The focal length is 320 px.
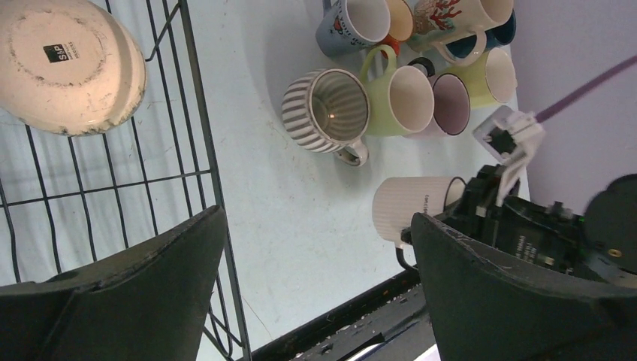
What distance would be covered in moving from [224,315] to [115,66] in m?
0.28

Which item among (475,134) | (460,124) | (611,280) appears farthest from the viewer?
(460,124)

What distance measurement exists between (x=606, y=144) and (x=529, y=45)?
262mm

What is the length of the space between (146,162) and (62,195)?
0.08m

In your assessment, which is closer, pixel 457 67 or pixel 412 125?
pixel 412 125

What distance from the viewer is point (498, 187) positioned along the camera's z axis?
27.4cm

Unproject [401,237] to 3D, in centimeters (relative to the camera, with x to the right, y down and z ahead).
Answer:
(9.6, 6.6, 38.3)

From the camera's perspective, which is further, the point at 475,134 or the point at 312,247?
the point at 312,247

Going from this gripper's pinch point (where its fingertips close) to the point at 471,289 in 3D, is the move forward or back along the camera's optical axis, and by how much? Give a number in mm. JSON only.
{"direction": "back", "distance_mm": 58}

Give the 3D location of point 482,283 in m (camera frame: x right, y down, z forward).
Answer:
(0.043, 0.027, 0.085)

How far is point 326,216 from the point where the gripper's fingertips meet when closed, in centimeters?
30.3

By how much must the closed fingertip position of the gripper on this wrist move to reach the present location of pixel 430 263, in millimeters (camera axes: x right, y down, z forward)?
(44, 14, -25)

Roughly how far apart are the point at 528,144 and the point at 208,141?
0.24 m

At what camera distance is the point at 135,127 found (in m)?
0.33

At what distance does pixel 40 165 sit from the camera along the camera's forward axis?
0.948 feet

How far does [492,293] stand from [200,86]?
0.20 meters

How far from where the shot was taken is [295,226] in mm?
425

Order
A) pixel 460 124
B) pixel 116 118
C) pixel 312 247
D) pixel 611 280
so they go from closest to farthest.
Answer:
pixel 611 280
pixel 116 118
pixel 312 247
pixel 460 124

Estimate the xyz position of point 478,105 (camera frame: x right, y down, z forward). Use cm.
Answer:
(24.9, -12.0, 50.6)

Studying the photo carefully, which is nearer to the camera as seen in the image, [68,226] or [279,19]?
[68,226]

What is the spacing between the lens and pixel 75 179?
0.992 ft

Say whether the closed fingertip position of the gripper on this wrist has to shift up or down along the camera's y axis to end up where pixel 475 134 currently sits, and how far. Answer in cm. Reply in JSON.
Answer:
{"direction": "up", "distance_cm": 5.7}

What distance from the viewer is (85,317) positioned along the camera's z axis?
0.201ft

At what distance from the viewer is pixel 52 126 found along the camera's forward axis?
8.90 inches

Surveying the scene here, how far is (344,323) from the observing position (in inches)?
18.43

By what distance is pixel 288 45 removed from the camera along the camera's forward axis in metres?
0.42

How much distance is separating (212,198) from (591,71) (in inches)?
29.58
